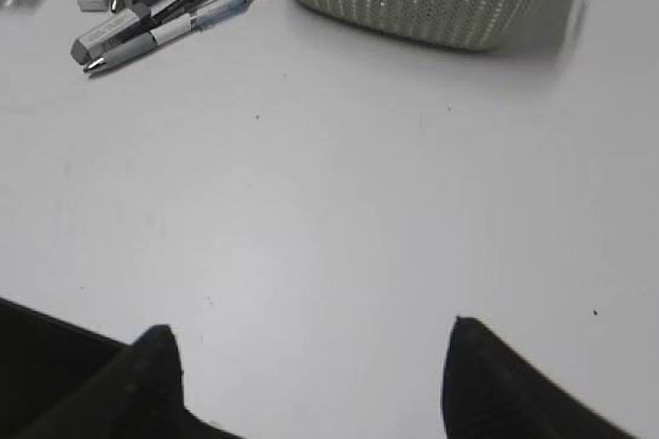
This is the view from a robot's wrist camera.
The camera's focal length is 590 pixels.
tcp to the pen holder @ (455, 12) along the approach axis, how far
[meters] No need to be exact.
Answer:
0.33 meters
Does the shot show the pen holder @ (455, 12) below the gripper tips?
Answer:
no
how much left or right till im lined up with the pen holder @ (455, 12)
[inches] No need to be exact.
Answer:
4 inches right
